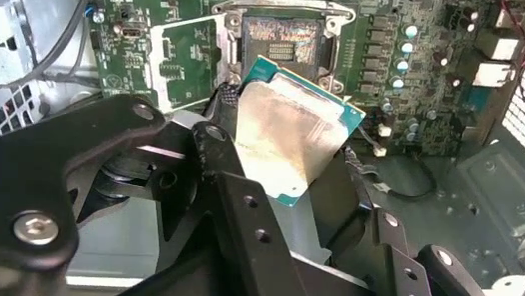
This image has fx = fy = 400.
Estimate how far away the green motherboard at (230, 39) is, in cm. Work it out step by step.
Real size: about 28.4 cm
Edge pixels: (91, 39), (475, 39)
Apparent size = 475 - 91 = 384 px
Distance from the camera = focal length * real size / apparent size = 400 * 28.4 / 384 = 29.6 cm
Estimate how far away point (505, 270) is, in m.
0.228
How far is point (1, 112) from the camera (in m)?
0.291
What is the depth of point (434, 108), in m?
0.324
